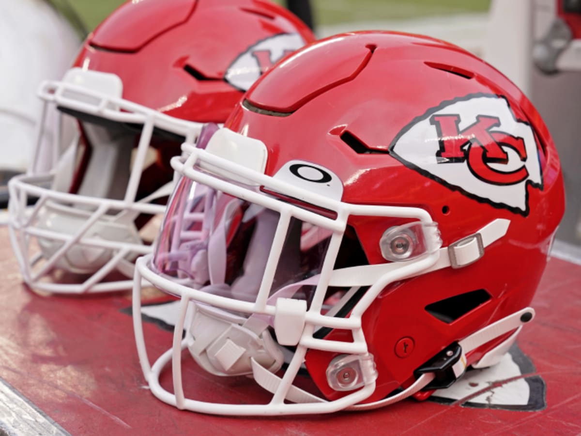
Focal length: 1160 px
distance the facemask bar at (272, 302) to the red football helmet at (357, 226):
7.9 centimeters
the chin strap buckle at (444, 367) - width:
2.3 centimeters
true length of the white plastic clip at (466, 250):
2.6 centimeters
